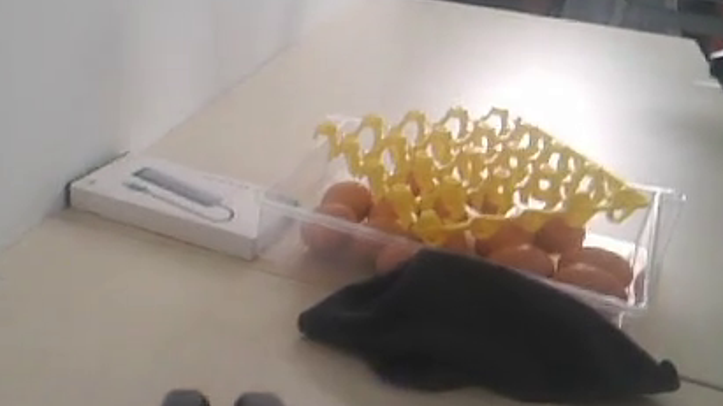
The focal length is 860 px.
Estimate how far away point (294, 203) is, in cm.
81.7
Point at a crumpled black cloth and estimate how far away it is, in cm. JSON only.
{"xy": [477, 333], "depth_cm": 65.8}
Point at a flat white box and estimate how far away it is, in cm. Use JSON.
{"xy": [171, 199], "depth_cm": 79.8}
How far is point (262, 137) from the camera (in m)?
1.048
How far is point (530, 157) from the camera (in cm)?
87.4
